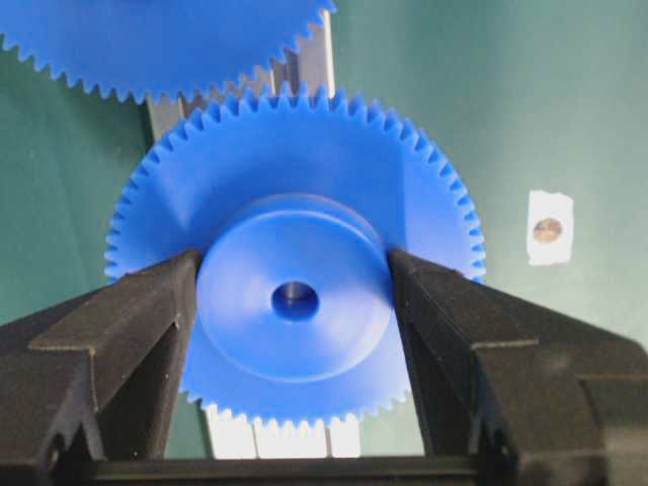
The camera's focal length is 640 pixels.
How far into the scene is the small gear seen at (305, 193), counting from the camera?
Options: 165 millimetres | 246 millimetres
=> 165 millimetres
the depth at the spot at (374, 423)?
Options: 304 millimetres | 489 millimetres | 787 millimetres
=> 304 millimetres
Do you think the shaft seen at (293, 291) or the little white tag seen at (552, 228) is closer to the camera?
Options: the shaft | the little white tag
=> the shaft
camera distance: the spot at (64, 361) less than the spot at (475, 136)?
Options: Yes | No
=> Yes
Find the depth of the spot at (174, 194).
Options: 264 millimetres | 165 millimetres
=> 165 millimetres
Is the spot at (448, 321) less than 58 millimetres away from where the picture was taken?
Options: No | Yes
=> No
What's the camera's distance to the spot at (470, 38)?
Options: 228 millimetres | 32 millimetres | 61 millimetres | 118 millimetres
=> 228 millimetres
